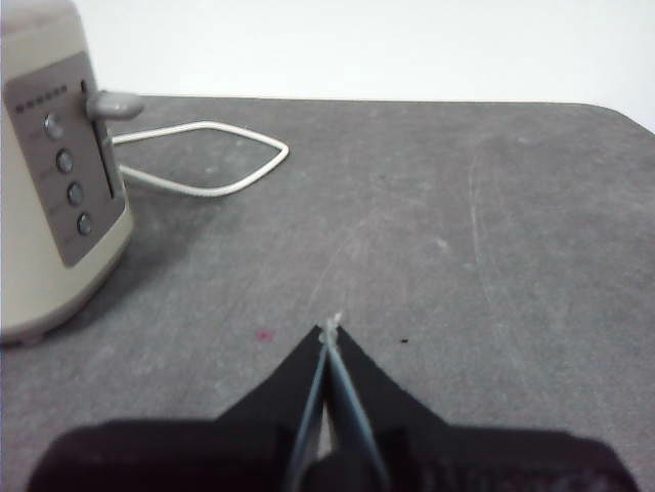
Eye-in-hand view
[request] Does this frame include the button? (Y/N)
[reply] Y.
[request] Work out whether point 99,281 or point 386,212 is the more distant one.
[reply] point 386,212
